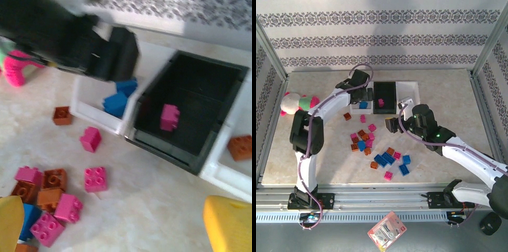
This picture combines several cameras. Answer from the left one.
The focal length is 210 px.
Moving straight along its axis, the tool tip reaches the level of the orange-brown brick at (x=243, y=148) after 18 centimetres.
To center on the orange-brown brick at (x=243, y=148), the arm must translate right.
